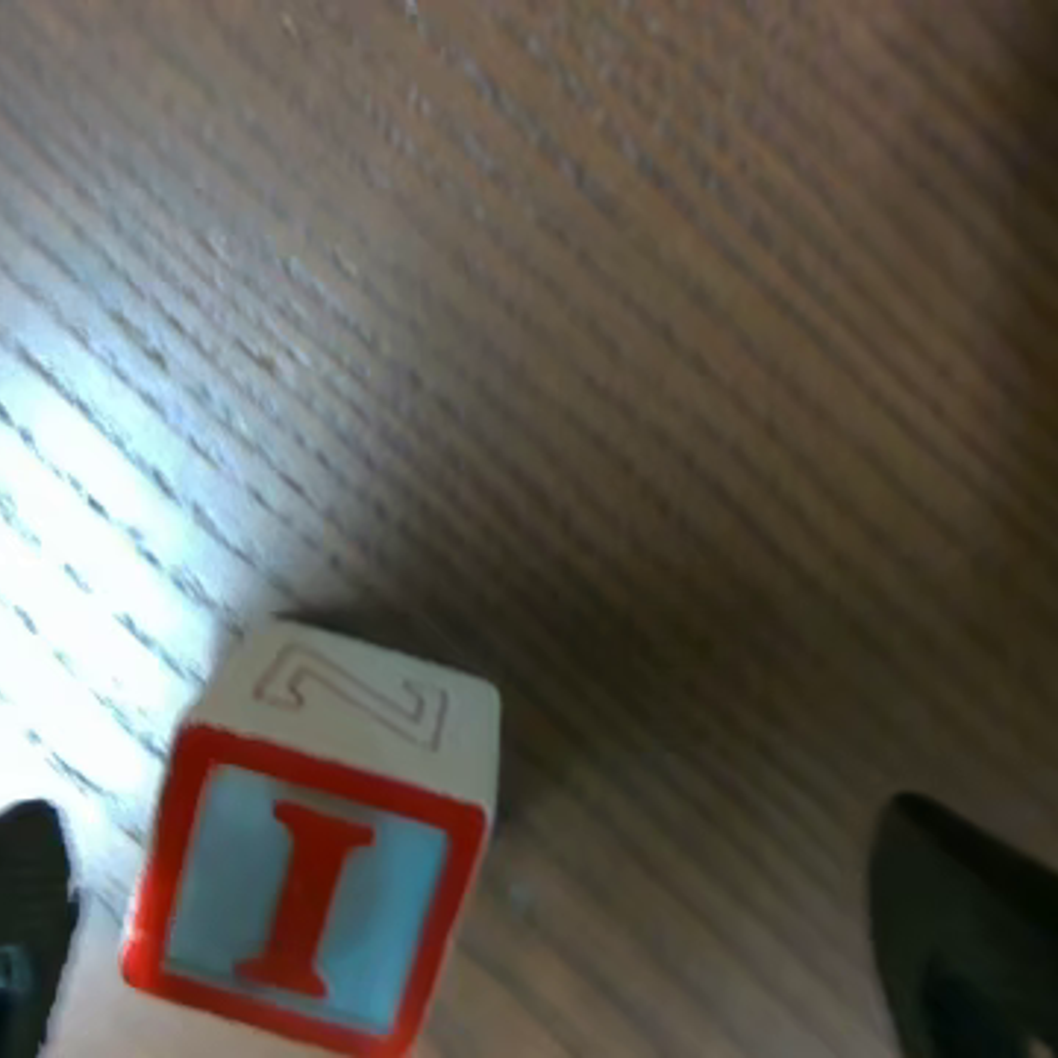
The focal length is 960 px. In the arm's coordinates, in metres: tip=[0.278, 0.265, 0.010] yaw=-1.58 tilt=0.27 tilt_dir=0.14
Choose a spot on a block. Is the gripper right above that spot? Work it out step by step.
Block: pixel (330, 777)
Spot straight below the gripper: (453, 874)
Error right in the picture ≈ -0.011 m
Error up in the picture ≈ 0.013 m
Picture right, in the arm's axes = (cos(yaw), sin(yaw)) = (cos(-1.58), sin(-1.58)) = (-0.009, -1.000)
Picture up, in the arm's axes = (-sin(yaw), cos(yaw)) = (1.000, -0.009)
Move = error right · picture right + error up · picture up = -0.011 · (-0.009, -1.000) + 0.013 · (1.000, -0.009) = (0.013, 0.011) m
Target = tip + move = (0.278, 0.265) + (0.013, 0.011) = (0.291, 0.276) m
Length of the move = √(0.013² + 0.011²) = 0.017 m
Lined up (within 0.02 m)? 0.017 < 0.02, so yes
